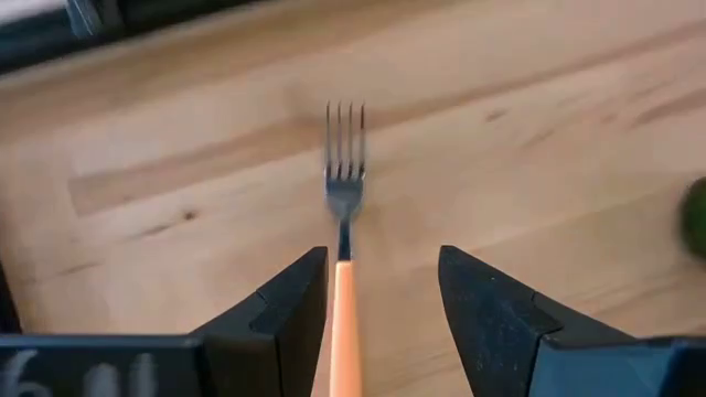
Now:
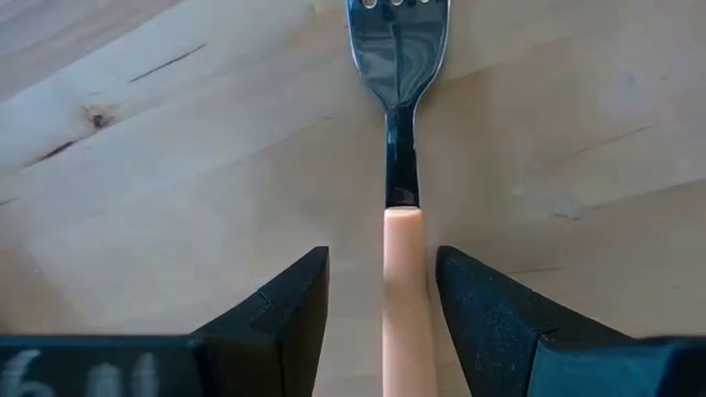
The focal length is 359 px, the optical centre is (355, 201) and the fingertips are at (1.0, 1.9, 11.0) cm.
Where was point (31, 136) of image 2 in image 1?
[145, 221]
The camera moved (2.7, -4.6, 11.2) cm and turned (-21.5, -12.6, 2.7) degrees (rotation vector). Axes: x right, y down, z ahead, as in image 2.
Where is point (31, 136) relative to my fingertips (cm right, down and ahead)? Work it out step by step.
In image 1: (145, 221)
Lens distortion: small
Corrected for the turn = (145, 221) rotated by (21.5, 12.6, -2.7) degrees = (232, 94)
Parallax in x = 232 − 31 = 201 px
Pixels from centre = 232 − 355 = -123 px
Depth = (focal length × move right − pixels from centre × move ahead) ÷ parallax = (359 × 2.7 − (-123) × 11.2) ÷ 201 = (969.3 − (-1377.6)) ÷ 201 = 2346.9 ÷ 201 = 11.7 cm
Right of the camera ≈ -10.7 cm
Down from the camera ≈ -2.2 cm
Offset = (right, down, depth) − fingertips = (-10.7, -2.2, 11.7) − (1.0, 1.9, 11.0) = (-11.7, -4.1, 0.7) cm
Would closing now pinch that exact spot? no
